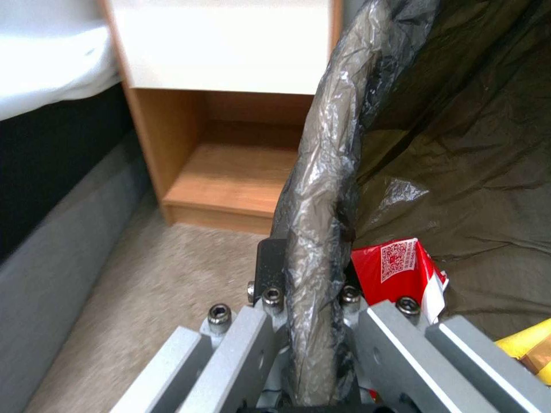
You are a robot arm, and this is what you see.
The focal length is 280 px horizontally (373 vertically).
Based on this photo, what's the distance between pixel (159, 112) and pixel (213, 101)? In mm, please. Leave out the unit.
197
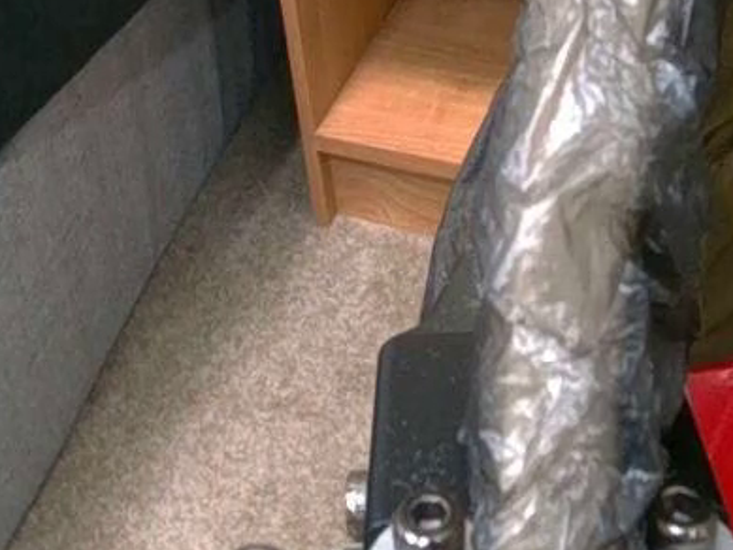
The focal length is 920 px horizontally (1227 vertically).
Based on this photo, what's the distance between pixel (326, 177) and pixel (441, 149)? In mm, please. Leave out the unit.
91
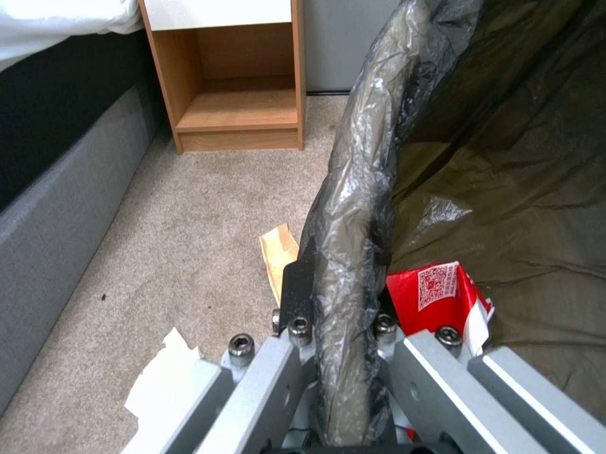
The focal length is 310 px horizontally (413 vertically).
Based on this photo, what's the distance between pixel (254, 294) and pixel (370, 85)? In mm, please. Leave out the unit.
503
